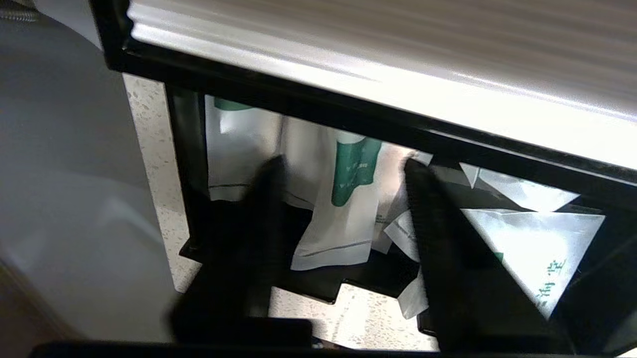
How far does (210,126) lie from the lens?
0.143 meters

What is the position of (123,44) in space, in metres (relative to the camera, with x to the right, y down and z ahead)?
(-0.054, -0.038, 0.092)

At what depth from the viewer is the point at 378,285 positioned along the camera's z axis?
0.561ft

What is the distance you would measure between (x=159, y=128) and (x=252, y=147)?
0.079 m

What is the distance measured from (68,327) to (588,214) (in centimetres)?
134.0

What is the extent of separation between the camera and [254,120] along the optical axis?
14.4cm

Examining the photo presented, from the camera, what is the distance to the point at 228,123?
5.64 inches

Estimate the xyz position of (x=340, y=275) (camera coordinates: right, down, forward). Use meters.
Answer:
(0.012, 0.048, 0.172)

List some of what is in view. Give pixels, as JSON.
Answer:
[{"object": "green band", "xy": [348, 174]}]

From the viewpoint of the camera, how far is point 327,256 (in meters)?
0.169

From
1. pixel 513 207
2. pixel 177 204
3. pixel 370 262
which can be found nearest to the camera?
pixel 513 207

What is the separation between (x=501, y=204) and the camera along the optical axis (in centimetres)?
14.1

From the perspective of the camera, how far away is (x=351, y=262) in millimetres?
173

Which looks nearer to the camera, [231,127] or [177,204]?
[231,127]

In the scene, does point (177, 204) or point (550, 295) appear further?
point (177, 204)

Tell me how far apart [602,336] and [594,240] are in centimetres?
4.5

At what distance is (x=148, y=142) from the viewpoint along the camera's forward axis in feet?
0.675

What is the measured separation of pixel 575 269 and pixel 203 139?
0.572ft
